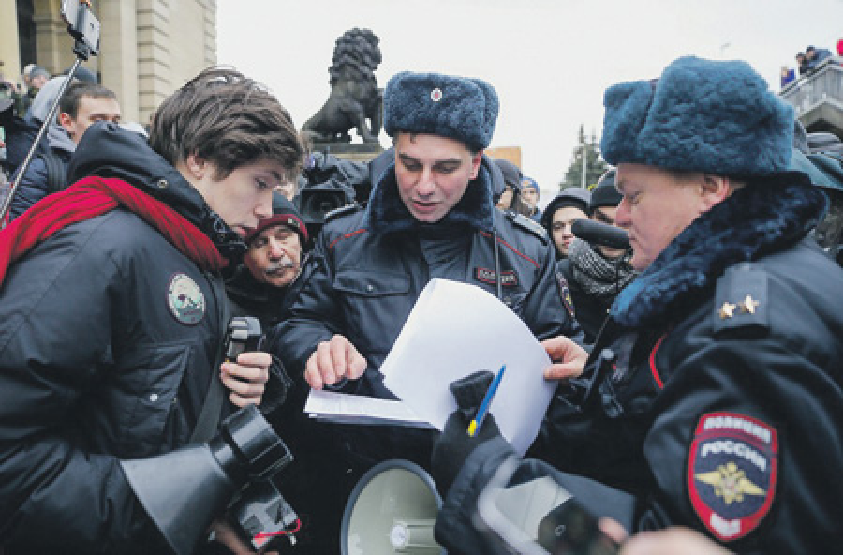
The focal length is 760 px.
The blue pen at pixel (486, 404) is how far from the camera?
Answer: About 103.3 centimeters
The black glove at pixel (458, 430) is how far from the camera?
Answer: About 103.7 centimeters
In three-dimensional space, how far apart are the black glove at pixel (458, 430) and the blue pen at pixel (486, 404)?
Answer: About 5.3 centimeters
